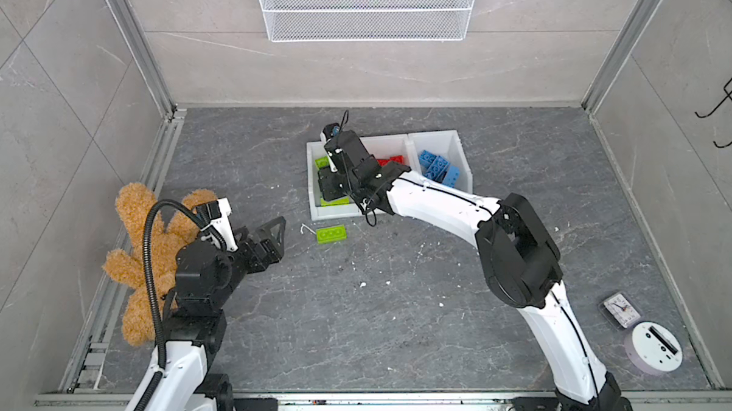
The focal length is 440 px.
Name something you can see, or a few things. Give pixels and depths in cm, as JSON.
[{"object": "green lego brick", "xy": [339, 233], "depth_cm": 97.8}]
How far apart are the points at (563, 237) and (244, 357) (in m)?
0.708
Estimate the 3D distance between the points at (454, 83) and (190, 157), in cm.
72.6
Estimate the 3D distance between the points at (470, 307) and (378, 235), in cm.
23.8
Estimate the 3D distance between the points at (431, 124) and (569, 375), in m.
0.690
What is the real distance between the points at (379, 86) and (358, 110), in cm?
9.1
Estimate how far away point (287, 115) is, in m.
1.214
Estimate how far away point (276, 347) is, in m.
0.831
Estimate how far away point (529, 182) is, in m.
1.077
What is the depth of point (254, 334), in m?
0.847
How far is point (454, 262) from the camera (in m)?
0.943
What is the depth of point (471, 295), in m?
0.895
